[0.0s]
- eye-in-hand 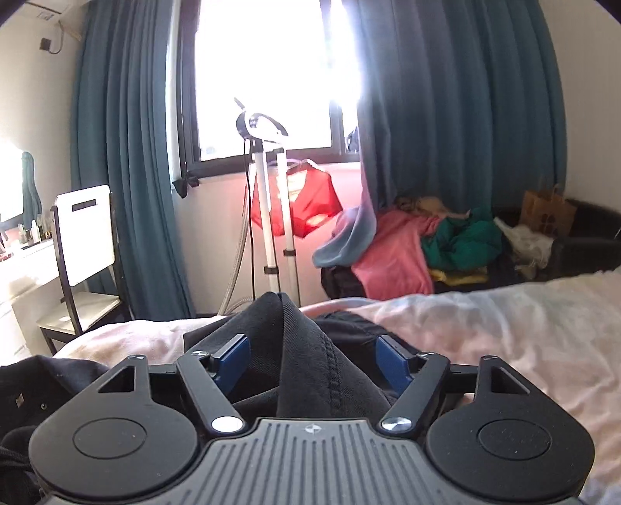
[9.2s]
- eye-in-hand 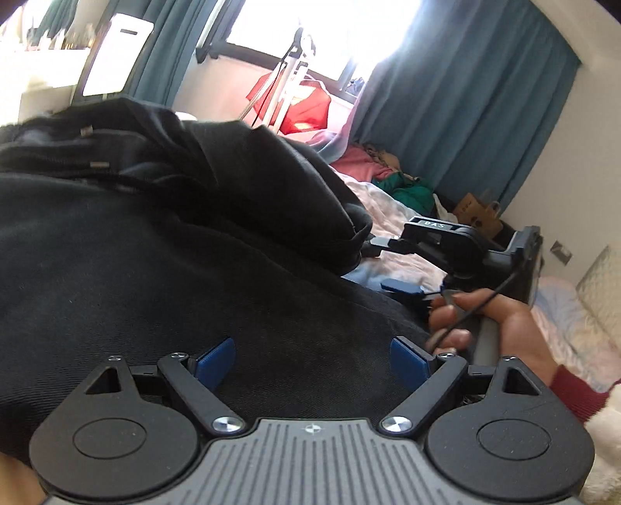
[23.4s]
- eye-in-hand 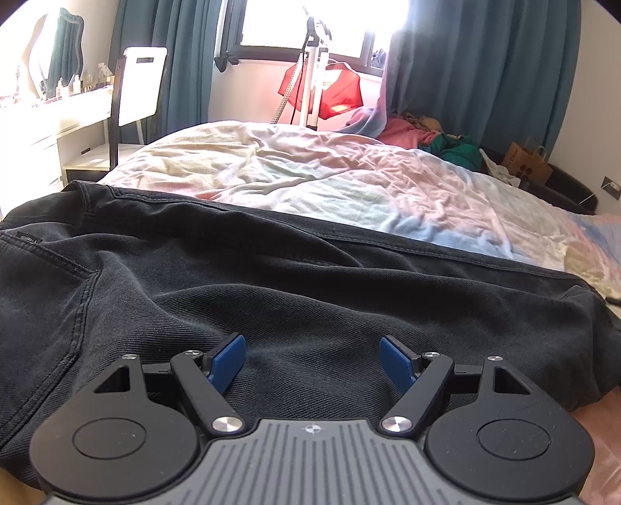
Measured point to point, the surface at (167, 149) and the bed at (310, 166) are 0.27m apart.
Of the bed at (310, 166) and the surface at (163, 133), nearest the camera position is the bed at (310, 166).
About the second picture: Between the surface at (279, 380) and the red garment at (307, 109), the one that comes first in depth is the surface at (279, 380).
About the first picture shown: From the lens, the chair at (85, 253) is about 0.95m away.
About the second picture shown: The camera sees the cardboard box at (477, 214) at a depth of 1.69m.
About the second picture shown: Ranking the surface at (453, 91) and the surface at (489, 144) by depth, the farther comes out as the surface at (489, 144).
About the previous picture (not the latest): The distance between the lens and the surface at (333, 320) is 0.25m.
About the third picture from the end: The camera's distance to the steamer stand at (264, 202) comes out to 0.95m.
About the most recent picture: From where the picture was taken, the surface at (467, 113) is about 1.49m away.
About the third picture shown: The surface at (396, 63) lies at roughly 1.20m from the camera.
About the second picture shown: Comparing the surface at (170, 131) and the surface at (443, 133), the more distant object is the surface at (443, 133).
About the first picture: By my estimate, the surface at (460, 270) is 0.96m from the camera.
